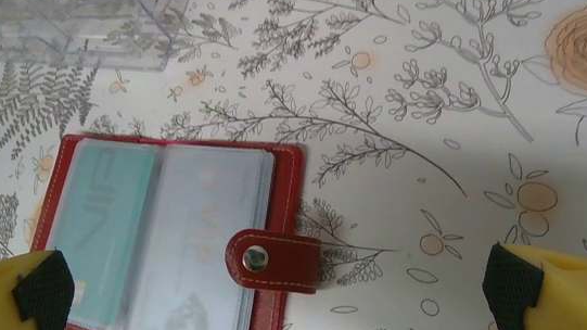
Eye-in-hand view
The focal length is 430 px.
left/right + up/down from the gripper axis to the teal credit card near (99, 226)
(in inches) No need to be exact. 4 to the left; 3 down
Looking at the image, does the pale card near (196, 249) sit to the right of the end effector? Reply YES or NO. NO
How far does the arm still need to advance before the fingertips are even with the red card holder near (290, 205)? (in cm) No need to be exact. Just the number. 8
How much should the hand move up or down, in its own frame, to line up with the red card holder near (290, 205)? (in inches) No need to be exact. 2 down
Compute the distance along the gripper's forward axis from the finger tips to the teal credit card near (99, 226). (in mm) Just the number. 107
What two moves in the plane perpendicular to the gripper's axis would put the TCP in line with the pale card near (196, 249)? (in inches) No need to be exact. 1 to the left; 3 down
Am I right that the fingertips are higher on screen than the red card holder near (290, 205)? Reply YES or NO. NO
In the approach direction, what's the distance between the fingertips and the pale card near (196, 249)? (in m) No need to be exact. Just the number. 0.08
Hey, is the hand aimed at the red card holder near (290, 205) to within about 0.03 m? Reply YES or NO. NO
